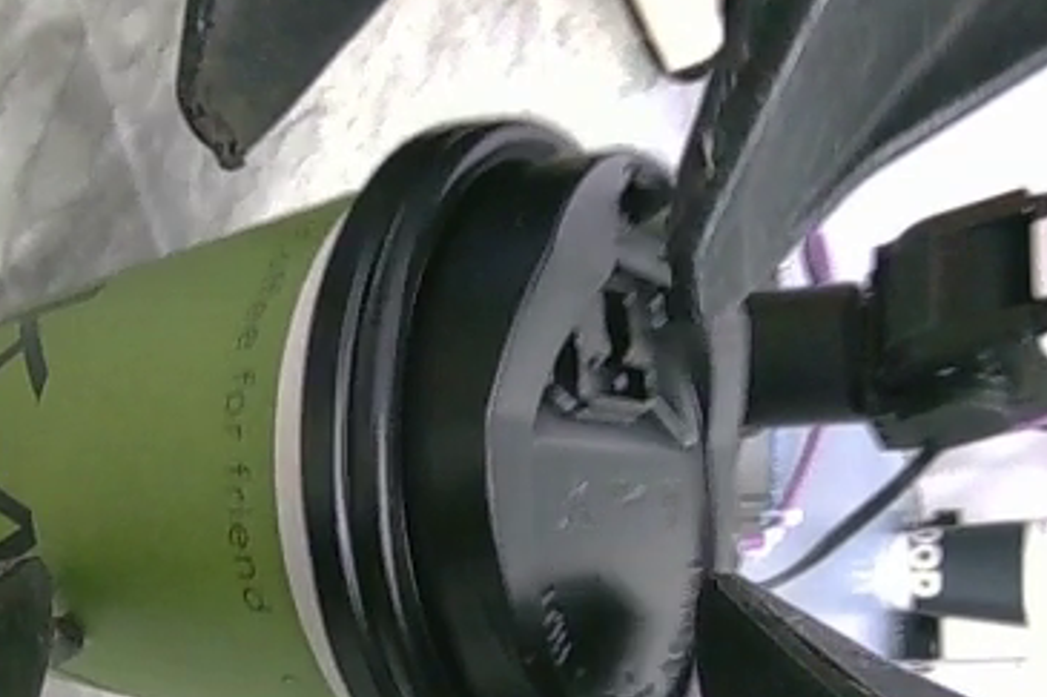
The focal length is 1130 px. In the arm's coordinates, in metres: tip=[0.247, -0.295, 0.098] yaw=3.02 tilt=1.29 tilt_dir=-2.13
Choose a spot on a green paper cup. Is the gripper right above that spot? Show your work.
Green paper cup: pixel (273, 560)
Going straight down, the gripper lands at: (367, 593)
Offset right in the image ≈ -0.024 m
Offset up in the image ≈ 0.002 m
Image right, in the arm's axes = (cos(yaw), sin(yaw)) = (cos(3.02), sin(3.02)) = (-0.993, 0.121)
Image up, in the arm's axes = (-sin(yaw), cos(yaw)) = (-0.121, -0.993)
Move = offset right × image right + offset up × image up = -0.024 × (-0.993, 0.121) + 0.002 × (-0.121, -0.993) = (0.024, -0.005) m
Goal = tip + move = (0.247, -0.295) + (0.024, -0.005) = (0.271, -0.300) m
Distance to move = √(0.024² + (-0.005)²) = 0.025 m
Lined up (within 0.02 m)? 0.025 ≥ 0.02, so no
